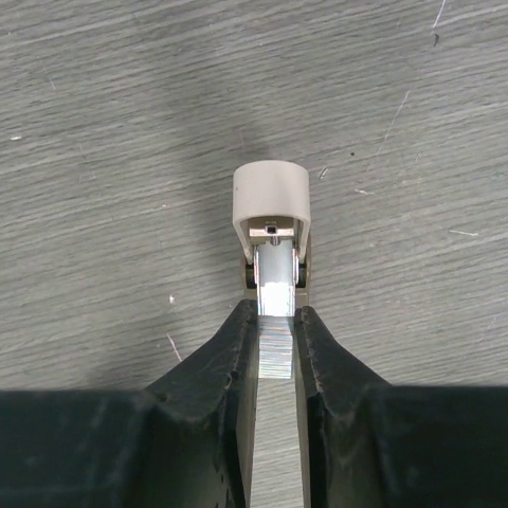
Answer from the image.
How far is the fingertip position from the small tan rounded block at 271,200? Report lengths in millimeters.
44mm.
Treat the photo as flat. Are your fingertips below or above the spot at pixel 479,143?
Below.
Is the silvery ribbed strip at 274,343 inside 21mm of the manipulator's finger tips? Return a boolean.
True
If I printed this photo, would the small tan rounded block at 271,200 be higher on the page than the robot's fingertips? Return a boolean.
True.
